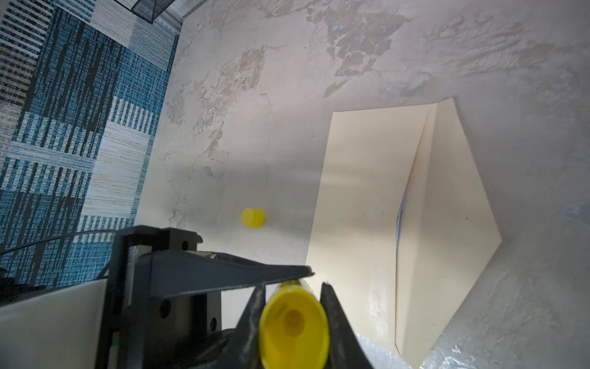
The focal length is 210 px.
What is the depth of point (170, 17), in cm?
67.2
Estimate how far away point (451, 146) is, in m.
0.187
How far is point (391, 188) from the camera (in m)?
0.210
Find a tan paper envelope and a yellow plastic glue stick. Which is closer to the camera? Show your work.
Tan paper envelope: at (357, 191), depth ≈ 22.9 cm
Yellow plastic glue stick: at (293, 326), depth ≈ 7.2 cm
Compare the depths: 7.2 < 22.9
Answer: yellow plastic glue stick
